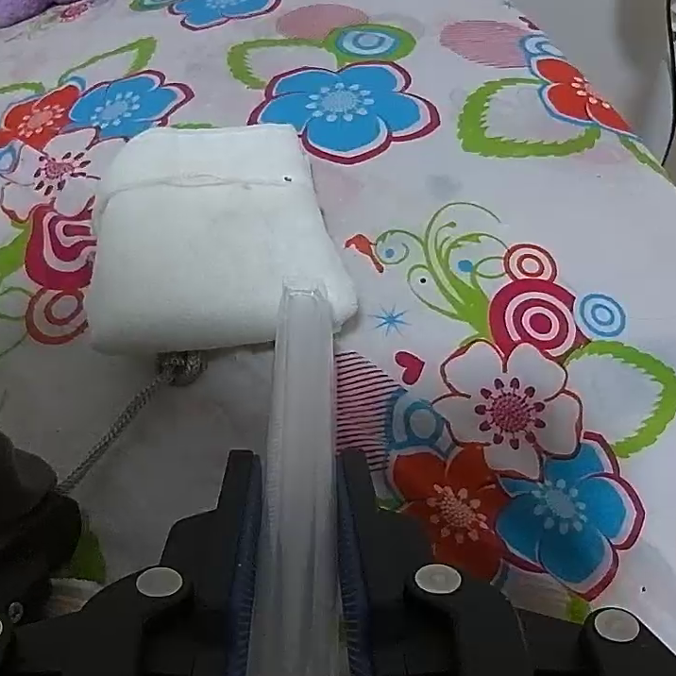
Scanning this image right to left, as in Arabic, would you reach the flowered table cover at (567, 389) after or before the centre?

before

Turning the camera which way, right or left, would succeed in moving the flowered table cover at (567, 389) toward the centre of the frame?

right

